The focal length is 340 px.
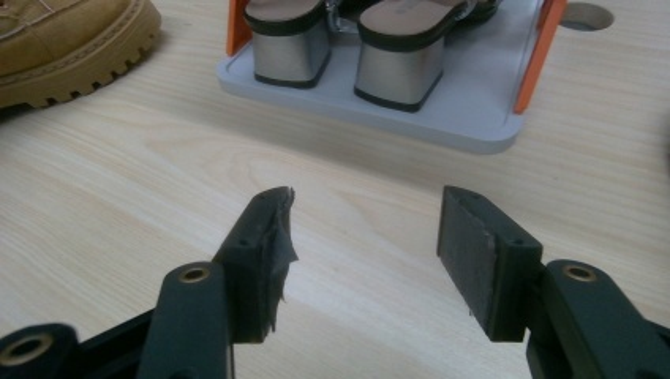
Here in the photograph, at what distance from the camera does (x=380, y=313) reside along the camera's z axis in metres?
0.167

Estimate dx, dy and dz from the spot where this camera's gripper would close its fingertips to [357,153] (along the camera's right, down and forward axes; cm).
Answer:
(0.7, -3.0, 11.7)

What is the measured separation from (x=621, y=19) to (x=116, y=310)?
426 millimetres

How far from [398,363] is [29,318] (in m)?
0.197

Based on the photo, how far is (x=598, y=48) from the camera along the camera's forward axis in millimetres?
267

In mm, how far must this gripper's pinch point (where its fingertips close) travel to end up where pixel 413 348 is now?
84

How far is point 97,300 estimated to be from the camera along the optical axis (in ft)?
0.612

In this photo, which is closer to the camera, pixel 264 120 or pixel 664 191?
pixel 664 191

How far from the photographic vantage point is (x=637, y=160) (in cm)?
20.2

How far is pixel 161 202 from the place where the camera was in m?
0.223

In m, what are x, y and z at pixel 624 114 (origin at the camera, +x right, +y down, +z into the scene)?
(0.191, -0.049, 0.224)

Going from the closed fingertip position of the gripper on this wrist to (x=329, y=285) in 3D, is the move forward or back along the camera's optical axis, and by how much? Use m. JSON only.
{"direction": "forward", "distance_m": 0.066}

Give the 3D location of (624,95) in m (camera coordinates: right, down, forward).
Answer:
(0.199, -0.065, 0.234)

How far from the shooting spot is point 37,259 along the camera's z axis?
20.7cm

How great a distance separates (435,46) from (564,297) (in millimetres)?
190

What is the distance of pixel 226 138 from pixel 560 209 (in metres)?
0.219

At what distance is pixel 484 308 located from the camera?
0.078m

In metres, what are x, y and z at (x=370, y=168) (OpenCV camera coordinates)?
(0.023, -0.014, 0.221)

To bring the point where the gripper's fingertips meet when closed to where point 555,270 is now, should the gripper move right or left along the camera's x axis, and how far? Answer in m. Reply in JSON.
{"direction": "right", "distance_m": 0.035}

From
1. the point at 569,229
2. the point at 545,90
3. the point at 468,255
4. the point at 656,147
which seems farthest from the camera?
the point at 545,90

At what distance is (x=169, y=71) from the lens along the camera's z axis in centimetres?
31.4

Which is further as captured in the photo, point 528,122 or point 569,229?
point 528,122

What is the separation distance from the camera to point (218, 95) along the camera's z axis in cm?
28.5

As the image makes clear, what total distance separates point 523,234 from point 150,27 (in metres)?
0.365

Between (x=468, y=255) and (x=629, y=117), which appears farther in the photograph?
(x=629, y=117)

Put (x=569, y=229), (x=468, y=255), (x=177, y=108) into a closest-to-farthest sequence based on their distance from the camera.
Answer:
(x=468, y=255), (x=569, y=229), (x=177, y=108)

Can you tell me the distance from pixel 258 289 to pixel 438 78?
21.7 cm
